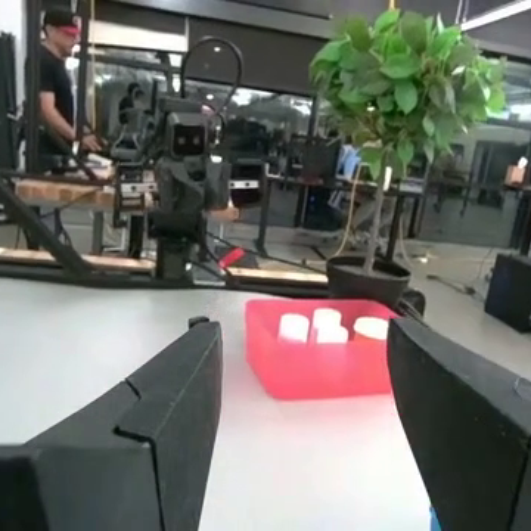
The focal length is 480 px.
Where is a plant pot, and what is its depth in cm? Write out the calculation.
Pixel: (379, 286)
Edge pixels: (326, 272), (406, 287)
Size in the image = √((406 - 326)² + (287 - 272)²) = 81 px
True size ≈ 10.6 cm
Distance from the camera = focal length × true size / size in the image = 480 × 10.6 / 81 = 62.8 cm
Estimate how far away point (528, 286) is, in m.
3.309
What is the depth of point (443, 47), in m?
0.491
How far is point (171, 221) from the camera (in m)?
0.731
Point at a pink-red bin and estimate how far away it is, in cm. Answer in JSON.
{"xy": [307, 370], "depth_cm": 47.4}
